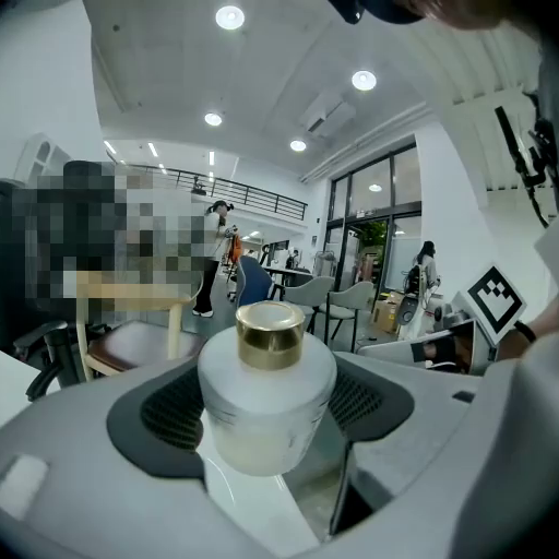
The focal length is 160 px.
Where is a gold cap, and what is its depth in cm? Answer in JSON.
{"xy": [271, 331], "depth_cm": 5.7}
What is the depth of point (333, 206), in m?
5.625
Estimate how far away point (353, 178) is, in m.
4.788
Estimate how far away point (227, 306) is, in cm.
272.5
